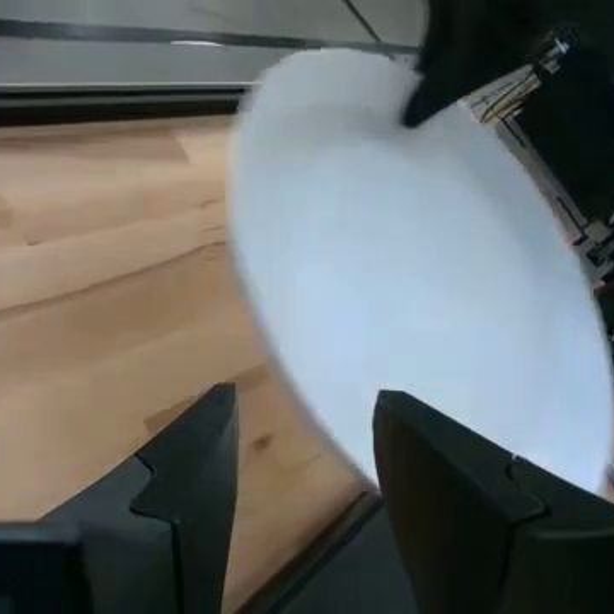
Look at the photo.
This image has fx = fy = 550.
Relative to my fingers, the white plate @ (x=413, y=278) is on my right.
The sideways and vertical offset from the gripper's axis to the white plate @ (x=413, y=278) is 0.074 metres to the right and 0.030 metres down.
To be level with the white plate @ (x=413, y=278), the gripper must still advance 0.192 metres.
